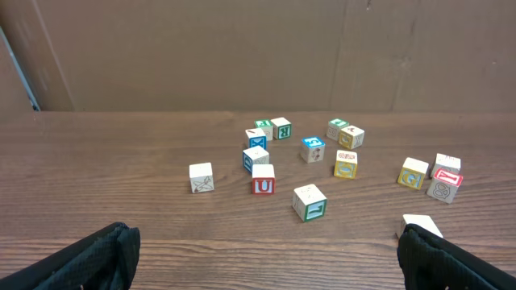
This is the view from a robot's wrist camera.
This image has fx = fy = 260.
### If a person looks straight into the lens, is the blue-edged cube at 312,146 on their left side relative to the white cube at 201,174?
yes

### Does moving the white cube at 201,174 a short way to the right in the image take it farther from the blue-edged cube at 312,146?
no

